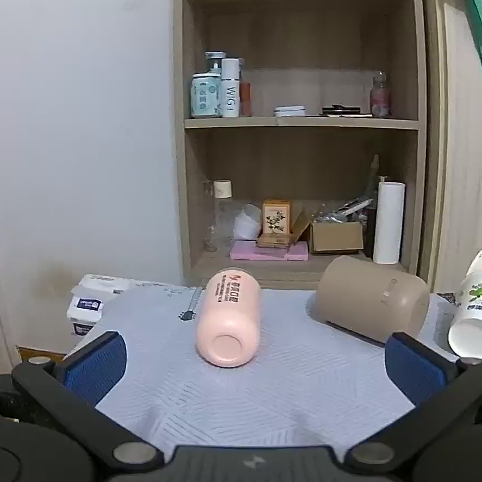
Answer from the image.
Which sideways nudge to the pink rounded bottle seen at (229, 313) is the risky one with the taupe metal cup nearby, right or left from the camera's view? Format: JSON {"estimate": "right"}
If the arm on the image's left takes whichever of the two is further left, which does it take, the taupe metal cup or the pink rounded bottle seen at (229, 313)? Format: JSON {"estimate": "the pink rounded bottle"}
